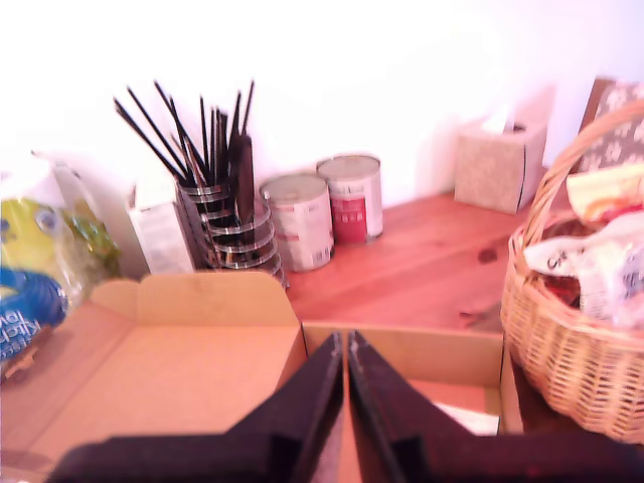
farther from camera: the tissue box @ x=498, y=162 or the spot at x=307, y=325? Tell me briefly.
The tissue box @ x=498, y=162 is farther.
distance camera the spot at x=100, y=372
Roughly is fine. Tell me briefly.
The camera is 44 cm from the spot at x=100, y=372.
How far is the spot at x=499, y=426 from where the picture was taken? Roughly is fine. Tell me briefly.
40 cm from the camera.
